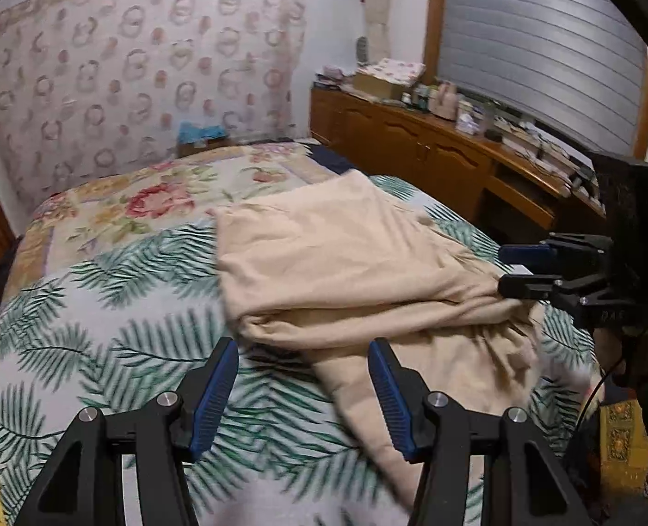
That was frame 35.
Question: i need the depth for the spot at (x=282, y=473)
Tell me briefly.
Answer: About 14.8 centimeters.

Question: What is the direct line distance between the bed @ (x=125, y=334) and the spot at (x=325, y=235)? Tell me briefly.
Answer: Looks like 22.9 centimeters.

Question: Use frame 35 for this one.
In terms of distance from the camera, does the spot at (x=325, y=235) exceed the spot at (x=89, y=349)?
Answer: yes

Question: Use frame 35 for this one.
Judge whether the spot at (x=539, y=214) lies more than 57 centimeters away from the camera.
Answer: yes

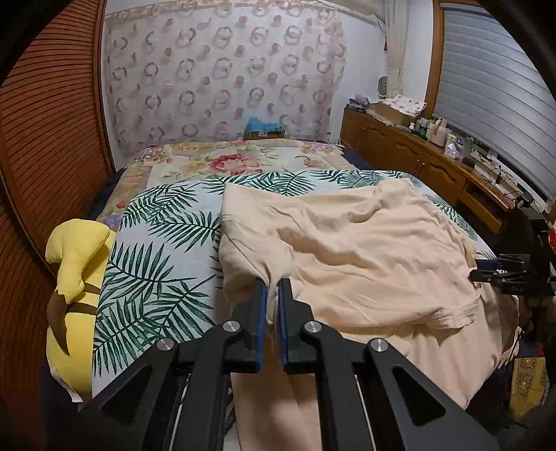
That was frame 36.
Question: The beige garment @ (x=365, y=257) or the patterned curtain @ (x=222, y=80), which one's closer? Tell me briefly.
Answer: The beige garment, I think.

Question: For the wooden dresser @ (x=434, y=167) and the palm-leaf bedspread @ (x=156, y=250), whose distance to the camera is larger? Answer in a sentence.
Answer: The wooden dresser is the more distant one.

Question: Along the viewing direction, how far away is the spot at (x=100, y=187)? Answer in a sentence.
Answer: I'd say 79.2 centimeters.

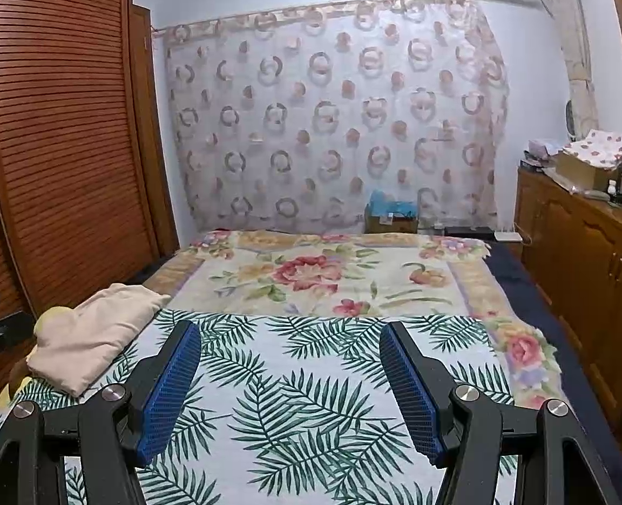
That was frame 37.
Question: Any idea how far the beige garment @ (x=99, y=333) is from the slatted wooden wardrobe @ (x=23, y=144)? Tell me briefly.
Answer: Around 70.3 centimeters.

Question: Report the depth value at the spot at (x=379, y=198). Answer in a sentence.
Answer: The spot at (x=379, y=198) sits about 208.1 centimeters away.

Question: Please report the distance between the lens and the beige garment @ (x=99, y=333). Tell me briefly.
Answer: 41.7 centimeters, roughly.

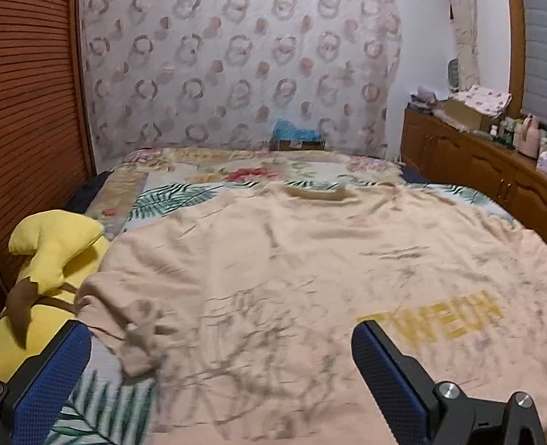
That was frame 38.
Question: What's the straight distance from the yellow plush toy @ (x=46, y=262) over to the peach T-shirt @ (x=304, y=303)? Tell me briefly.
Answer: roughly 34.9 centimeters

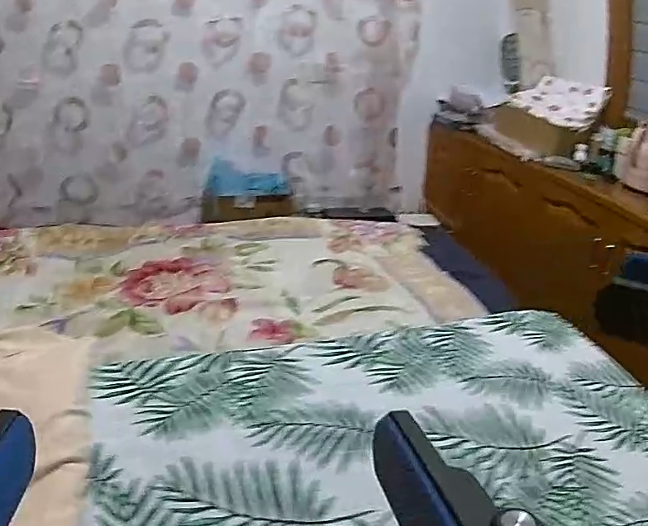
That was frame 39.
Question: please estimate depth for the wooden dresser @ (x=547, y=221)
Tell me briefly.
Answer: Roughly 167.6 centimeters from the viewpoint.

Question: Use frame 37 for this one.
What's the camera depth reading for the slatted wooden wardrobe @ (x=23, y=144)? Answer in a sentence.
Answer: That's 65.8 centimeters.

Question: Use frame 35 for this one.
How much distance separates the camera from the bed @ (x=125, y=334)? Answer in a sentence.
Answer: Its depth is about 20.5 centimeters.

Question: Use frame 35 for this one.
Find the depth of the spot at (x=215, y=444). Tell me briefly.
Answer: 15.6 centimeters.

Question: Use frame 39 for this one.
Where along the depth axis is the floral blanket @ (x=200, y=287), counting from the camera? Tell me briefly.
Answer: 112.0 centimeters.

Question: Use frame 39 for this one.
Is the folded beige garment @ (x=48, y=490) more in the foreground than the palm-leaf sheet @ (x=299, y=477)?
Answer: yes

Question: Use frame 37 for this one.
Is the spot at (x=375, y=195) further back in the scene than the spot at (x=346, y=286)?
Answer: yes

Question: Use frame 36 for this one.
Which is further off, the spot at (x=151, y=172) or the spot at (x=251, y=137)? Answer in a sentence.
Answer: I think the spot at (x=251, y=137).

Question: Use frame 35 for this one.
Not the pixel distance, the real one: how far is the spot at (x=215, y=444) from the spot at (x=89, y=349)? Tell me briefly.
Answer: 15.0 centimeters or so.

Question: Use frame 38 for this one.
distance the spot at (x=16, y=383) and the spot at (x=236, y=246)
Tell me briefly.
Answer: ~28.1 centimeters

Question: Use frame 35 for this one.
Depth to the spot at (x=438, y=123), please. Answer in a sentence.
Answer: I'd estimate 130.6 centimeters.

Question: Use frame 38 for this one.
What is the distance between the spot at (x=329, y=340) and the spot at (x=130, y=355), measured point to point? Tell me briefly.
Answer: About 15.0 centimeters apart.

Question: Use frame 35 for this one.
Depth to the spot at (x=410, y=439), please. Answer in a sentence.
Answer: It's roughly 6.3 centimeters from the lens.

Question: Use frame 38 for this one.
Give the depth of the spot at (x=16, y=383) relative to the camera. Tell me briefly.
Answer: 5.4 centimeters or so.

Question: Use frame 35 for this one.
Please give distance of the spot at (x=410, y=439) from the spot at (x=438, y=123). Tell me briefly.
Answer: Close to 158.4 centimeters.

